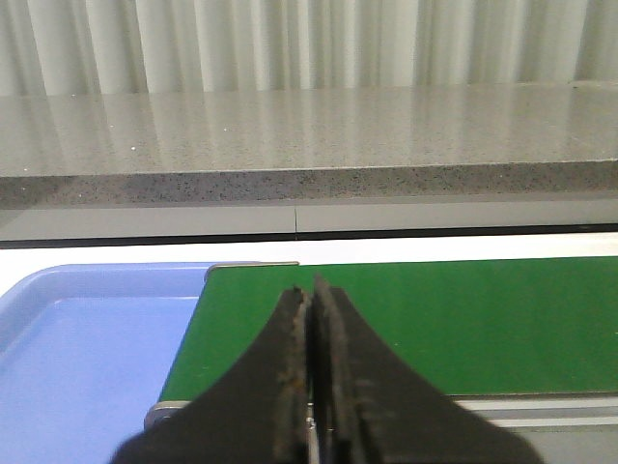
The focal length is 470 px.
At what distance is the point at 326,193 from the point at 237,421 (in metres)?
0.517

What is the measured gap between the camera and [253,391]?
0.224 feet

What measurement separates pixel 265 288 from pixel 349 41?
776 millimetres

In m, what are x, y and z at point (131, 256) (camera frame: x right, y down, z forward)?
(-0.213, 0.053, 0.574)

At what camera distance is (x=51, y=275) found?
48.1cm

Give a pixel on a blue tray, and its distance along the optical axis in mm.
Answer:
(88, 359), 407 mm

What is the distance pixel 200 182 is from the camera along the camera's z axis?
0.569m

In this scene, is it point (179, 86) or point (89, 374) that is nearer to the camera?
point (89, 374)

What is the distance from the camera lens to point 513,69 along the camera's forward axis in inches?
40.76

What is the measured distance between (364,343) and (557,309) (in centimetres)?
29.8

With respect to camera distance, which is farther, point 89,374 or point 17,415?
point 89,374

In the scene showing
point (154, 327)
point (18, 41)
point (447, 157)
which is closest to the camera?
point (154, 327)

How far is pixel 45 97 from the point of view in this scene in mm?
1059

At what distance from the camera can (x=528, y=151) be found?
58.9cm

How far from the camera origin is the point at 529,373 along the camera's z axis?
27.8 centimetres

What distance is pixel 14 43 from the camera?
103.5 centimetres

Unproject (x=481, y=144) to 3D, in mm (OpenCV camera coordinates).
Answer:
(223, -88, 621)

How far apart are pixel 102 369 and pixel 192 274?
121 millimetres
